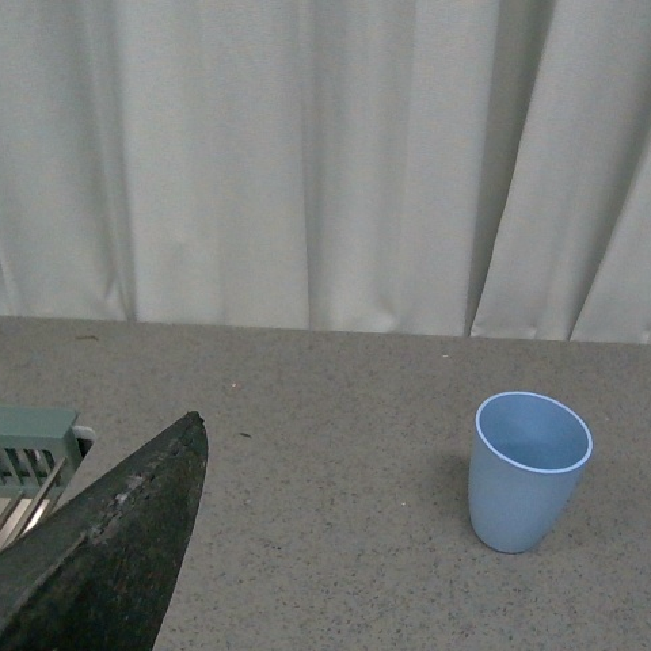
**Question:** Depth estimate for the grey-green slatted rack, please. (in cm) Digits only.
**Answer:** 48.3

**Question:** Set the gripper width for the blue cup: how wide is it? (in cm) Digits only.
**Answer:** 7.4

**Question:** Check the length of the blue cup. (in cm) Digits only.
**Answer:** 11.7

